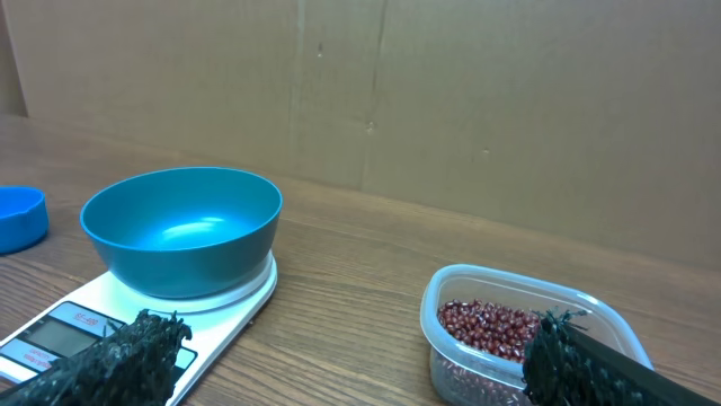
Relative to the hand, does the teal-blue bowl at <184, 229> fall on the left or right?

left

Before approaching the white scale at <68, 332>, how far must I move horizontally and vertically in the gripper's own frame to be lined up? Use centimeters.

left 23.1 cm and down 14.4 cm

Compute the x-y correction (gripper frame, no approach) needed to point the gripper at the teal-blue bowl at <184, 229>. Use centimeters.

left 18.9 cm and down 12.0 cm

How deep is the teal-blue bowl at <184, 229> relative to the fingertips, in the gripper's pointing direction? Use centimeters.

about 27.2 cm

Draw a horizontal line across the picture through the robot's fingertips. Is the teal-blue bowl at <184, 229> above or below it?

above

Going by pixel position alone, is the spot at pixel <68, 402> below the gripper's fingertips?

yes

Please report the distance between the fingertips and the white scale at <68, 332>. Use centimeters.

about 30.9 cm

